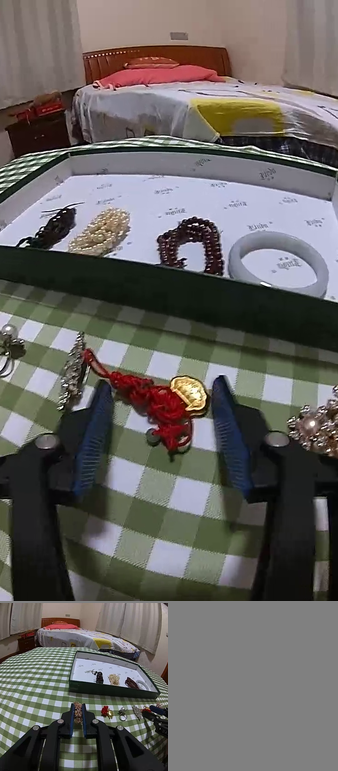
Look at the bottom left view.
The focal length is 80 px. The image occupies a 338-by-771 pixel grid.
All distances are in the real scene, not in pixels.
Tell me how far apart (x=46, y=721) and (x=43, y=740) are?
0.076m

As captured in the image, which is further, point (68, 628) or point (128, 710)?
point (68, 628)

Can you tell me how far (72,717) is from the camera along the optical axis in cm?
8.4

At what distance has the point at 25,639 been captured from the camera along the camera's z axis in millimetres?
1241

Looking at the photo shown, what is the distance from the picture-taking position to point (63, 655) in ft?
1.123

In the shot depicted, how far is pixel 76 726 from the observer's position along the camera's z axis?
12.9 centimetres

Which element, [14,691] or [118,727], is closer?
[118,727]

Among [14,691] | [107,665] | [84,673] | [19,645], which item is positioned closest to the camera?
[14,691]

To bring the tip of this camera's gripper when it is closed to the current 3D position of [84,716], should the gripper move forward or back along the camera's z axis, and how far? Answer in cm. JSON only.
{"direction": "back", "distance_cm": 4.0}

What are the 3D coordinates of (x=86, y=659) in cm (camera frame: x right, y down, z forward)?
(1.3, -11.7, 33.1)

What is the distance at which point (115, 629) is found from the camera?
1397 mm

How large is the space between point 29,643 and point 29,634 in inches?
10.18

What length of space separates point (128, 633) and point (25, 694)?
6.447 ft

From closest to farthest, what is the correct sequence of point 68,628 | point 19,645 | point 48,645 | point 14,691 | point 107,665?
point 14,691
point 107,665
point 48,645
point 19,645
point 68,628

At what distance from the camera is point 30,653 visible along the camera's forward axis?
347mm

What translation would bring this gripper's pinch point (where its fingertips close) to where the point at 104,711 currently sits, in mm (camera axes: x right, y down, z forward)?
(50, 15, 18)

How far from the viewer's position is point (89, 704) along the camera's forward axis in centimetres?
16.8

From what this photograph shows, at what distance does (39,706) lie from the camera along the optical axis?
14.3cm

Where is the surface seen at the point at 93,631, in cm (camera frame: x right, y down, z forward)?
(30.6, -154.1, 180.6)

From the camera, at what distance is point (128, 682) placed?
0.239 m

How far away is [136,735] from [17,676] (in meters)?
0.375

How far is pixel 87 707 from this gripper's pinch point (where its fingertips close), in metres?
0.038

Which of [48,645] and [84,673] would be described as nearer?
[84,673]

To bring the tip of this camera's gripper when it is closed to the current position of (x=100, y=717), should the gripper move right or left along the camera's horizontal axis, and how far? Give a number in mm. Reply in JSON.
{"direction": "right", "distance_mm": 44}

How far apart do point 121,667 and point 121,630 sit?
176.4 centimetres

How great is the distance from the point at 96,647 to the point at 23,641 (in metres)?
1.849

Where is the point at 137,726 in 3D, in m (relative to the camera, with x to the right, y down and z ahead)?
(0.125, 0.091, 0.136)
